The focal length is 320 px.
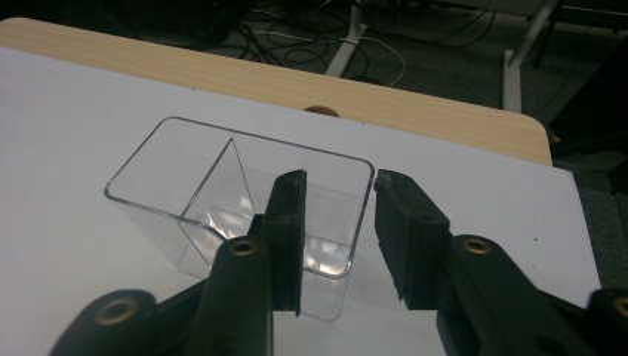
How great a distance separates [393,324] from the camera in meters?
0.22

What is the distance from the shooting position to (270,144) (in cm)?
18.1

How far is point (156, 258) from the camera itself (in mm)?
244

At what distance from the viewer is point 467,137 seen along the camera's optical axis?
0.35 meters

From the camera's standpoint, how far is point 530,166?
29.8 centimetres

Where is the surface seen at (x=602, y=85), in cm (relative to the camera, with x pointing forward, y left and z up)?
(95.7, -86.4, 27.5)

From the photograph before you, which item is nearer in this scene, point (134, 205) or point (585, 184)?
point (134, 205)

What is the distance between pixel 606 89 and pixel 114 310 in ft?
4.29

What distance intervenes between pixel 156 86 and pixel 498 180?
1.227ft

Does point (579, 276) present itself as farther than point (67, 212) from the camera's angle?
No

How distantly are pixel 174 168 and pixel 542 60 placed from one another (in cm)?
185.6

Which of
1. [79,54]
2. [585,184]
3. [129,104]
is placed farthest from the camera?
[585,184]

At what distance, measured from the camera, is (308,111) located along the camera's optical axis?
0.34 metres

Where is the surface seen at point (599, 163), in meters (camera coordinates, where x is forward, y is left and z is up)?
(1.144, -1.023, 0.048)

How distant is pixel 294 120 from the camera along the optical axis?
0.34 meters

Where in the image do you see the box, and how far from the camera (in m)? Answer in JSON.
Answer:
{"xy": [222, 184], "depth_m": 0.194}

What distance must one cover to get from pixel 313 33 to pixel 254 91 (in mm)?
1424

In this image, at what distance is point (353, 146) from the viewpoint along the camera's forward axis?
31.3cm
